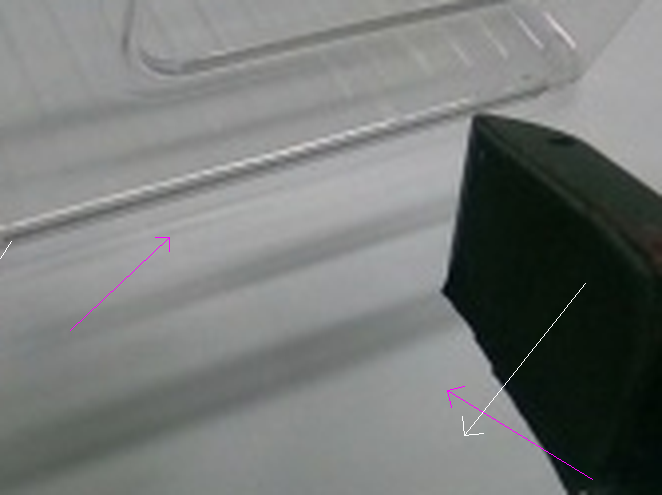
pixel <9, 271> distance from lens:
146 millimeters.
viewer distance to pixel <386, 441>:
152 millimeters.
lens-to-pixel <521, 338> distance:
103 millimeters.
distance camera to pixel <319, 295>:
163 millimeters.
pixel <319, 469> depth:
146 millimeters.
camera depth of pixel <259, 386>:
150 millimeters.
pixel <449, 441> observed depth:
156 millimeters.
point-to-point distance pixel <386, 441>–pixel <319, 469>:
13 millimeters.
